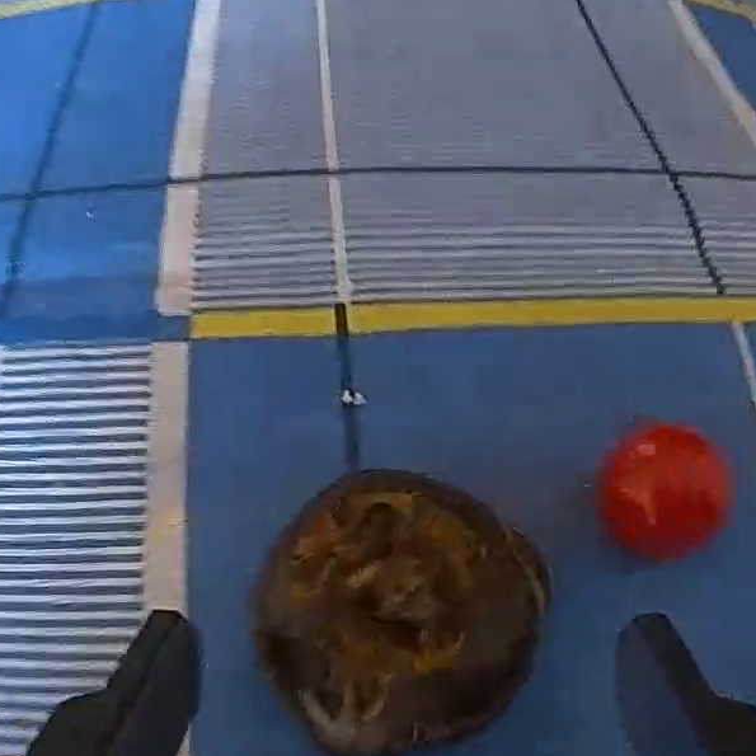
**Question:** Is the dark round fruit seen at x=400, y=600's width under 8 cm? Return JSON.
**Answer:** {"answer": true}

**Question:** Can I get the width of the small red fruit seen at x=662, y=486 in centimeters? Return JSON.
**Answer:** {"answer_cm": 2.6}

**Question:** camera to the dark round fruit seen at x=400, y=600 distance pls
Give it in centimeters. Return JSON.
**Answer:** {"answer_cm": 11.8}

